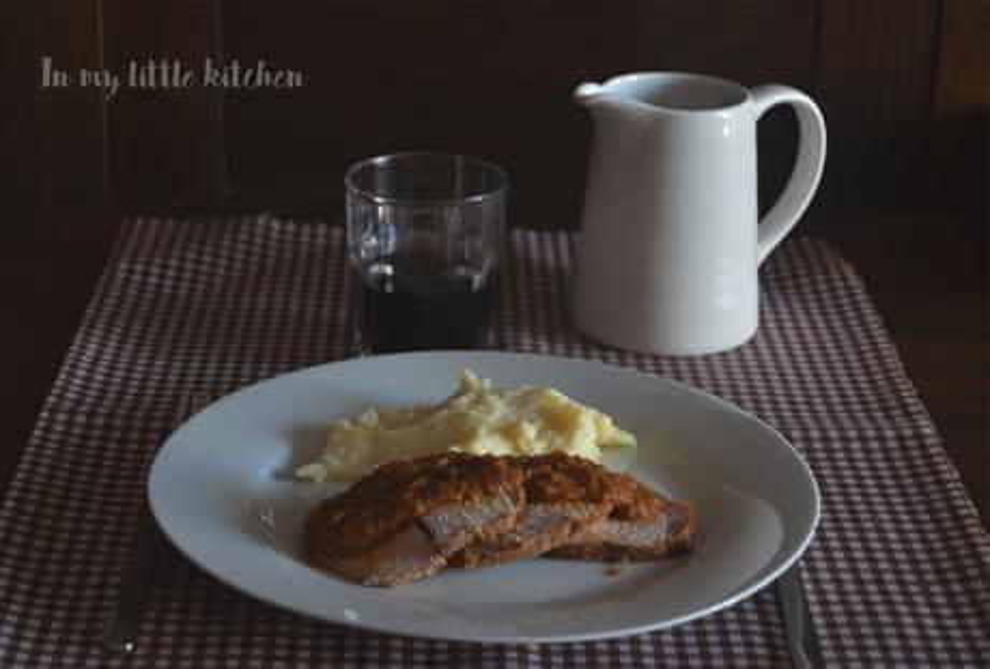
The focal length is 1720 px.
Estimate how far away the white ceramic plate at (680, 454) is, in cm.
95.8
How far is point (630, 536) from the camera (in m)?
0.91
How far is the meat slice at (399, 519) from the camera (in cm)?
87.5
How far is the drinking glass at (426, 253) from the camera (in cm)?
121.2
